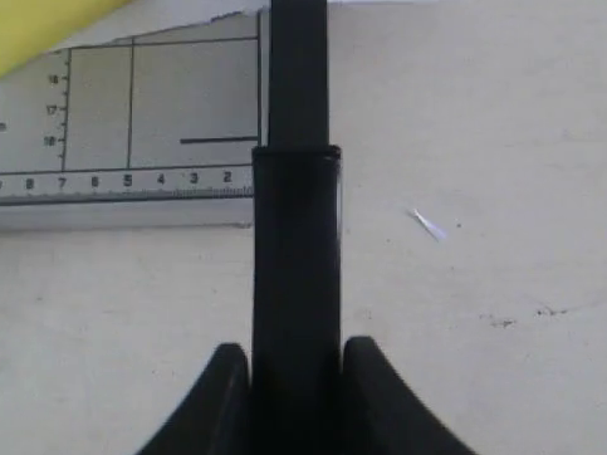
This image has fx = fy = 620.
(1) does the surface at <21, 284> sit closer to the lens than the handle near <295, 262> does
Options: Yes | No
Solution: No
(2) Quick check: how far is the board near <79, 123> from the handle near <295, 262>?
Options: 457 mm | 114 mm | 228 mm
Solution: 114 mm
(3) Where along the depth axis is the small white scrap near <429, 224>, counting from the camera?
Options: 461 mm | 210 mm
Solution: 210 mm
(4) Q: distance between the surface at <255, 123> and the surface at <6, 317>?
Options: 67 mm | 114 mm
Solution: 114 mm
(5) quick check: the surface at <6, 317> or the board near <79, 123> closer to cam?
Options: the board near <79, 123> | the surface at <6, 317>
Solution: the board near <79, 123>
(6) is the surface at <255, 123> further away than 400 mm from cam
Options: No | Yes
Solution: No
